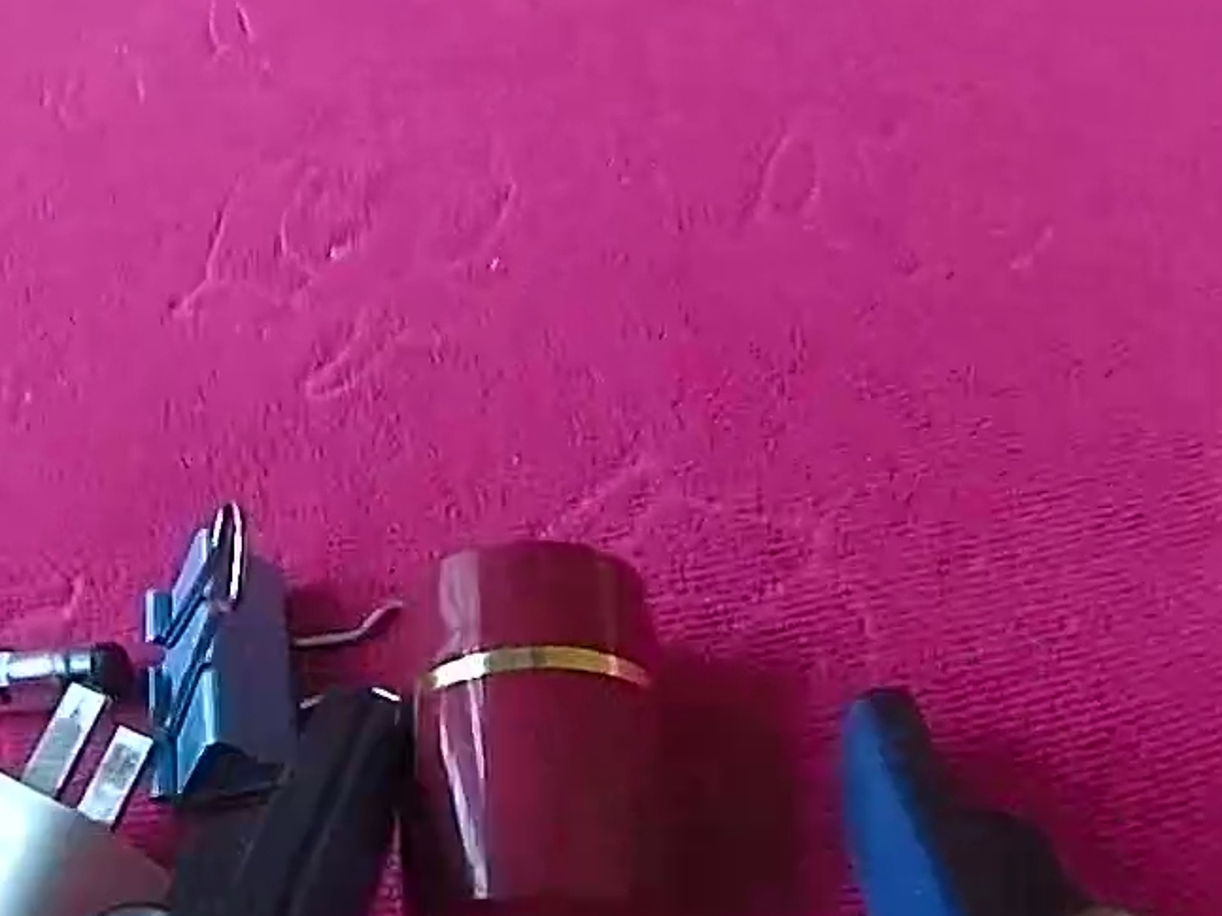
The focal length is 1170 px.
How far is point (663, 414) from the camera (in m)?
0.17
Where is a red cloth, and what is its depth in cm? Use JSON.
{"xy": [818, 187], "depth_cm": 19.4}
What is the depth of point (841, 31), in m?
0.22
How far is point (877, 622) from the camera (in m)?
0.14
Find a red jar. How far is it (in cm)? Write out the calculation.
Location: (529, 737)
Opposite edges: (419, 752), (659, 760)
Size in pixels = √((659 - 419)² + (760 - 752)²) = 240 px
Physical size ≈ 2.4 cm
Depth = focal length · physical size / size in pixels = 1170 · 2.4 / 240 = 11.7 cm
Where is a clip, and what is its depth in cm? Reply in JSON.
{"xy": [212, 652], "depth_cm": 13.3}
